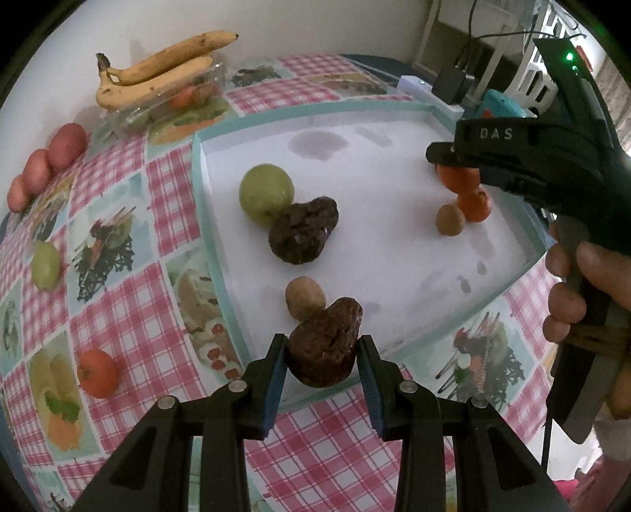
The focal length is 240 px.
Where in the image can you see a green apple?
[266,193]

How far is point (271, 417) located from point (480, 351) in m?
0.174

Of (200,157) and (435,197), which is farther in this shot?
(435,197)

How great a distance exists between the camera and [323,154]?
211 millimetres

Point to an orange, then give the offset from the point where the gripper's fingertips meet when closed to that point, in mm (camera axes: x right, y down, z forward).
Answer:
(474,205), offset (142, -100, 52)

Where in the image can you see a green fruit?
[46, 265]

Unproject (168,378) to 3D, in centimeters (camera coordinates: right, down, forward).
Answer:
(-10.4, 7.0, 13.3)

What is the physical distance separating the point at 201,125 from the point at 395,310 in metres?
0.286

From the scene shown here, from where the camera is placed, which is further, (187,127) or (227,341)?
(187,127)

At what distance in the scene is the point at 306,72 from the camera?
305 mm

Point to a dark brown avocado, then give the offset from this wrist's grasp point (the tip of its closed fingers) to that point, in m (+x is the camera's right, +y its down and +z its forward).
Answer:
(323, 347), offset (0.002, -0.004, -0.028)

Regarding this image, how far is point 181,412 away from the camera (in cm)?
6.3

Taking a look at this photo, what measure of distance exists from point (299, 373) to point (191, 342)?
0.088m

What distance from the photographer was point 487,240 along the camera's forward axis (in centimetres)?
19.9

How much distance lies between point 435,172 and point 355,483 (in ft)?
0.952

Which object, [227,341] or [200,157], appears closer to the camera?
[227,341]

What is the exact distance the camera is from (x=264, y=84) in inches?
10.88

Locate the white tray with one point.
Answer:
(221, 252)

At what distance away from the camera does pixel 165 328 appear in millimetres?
145

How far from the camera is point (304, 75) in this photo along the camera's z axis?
0.299 metres

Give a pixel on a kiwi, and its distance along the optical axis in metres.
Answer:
(305,296), 0.140 metres

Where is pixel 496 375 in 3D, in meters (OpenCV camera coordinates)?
(0.151, 0.084, 0.153)

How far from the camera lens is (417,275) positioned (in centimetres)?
17.6
